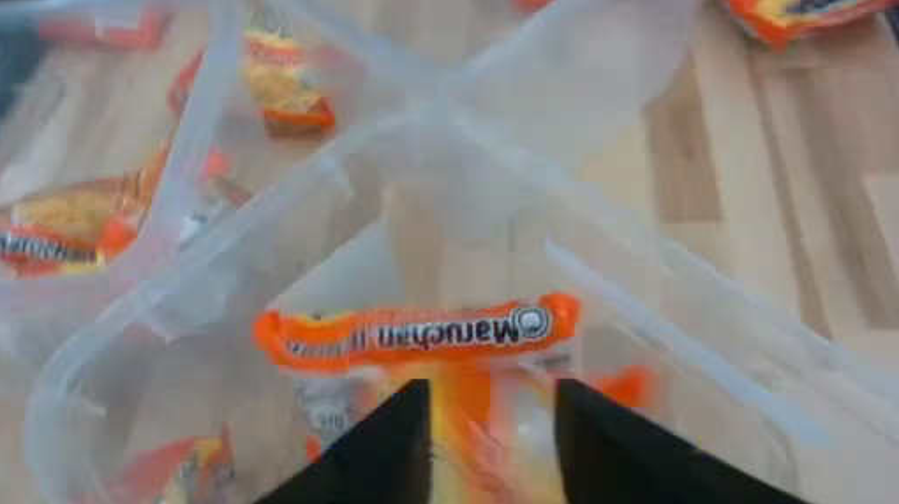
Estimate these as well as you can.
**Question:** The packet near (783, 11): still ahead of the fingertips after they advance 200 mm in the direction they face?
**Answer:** yes

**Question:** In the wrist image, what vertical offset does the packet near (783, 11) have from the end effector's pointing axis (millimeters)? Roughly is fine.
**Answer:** up by 116 mm

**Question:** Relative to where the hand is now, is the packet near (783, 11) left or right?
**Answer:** right

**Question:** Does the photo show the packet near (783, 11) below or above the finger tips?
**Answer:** above

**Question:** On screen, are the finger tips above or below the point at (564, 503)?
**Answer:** above

